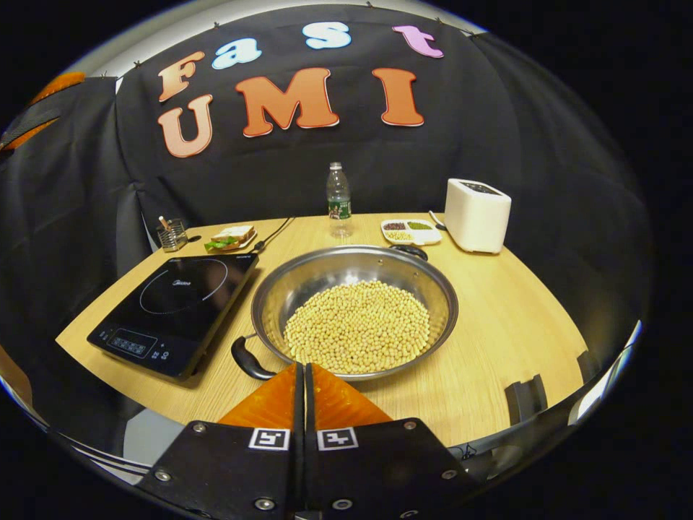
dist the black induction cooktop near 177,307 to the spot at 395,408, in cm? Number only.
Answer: 35.7
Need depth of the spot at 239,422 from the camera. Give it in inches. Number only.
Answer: 2.7
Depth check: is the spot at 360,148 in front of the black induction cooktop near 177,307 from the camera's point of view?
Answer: no
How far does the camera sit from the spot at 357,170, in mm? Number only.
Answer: 778
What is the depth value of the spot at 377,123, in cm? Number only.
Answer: 67.6
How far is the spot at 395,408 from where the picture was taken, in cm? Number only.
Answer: 20.2
